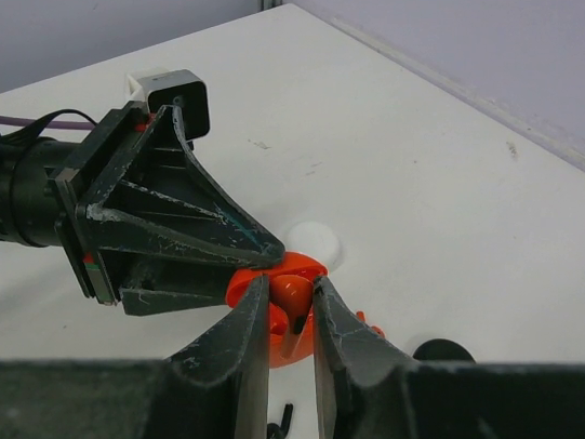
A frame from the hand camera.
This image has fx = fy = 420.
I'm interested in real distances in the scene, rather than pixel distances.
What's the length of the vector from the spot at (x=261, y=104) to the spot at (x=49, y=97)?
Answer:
25.6 centimeters.
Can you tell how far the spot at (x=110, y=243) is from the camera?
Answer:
17.8 centimeters.
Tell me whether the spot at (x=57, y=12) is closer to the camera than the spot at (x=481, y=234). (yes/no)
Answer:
No.
